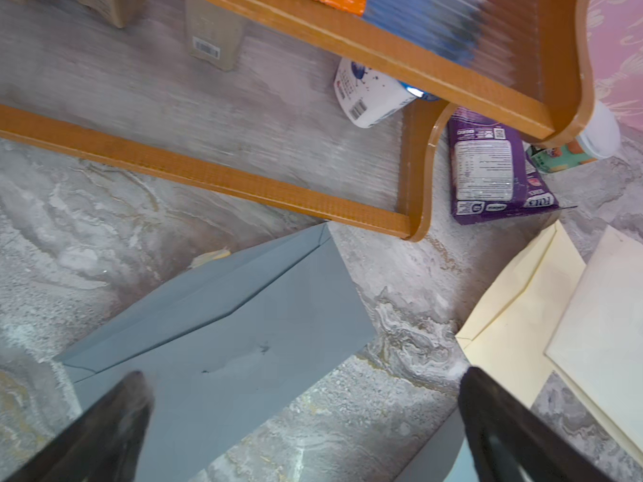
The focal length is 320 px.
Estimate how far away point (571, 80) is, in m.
0.18
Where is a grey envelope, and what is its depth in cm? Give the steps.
Location: (228, 342)
Endpoints: (176, 277), (270, 418)
Span in pixels = √((270 - 176)² + (418 - 277)²) = 169 px
Real span ≈ 12.8 cm
Distance = focal length · real span / span in pixels = 320 · 12.8 / 169 = 24.2 cm
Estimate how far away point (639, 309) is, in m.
0.18
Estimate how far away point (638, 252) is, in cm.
20.4
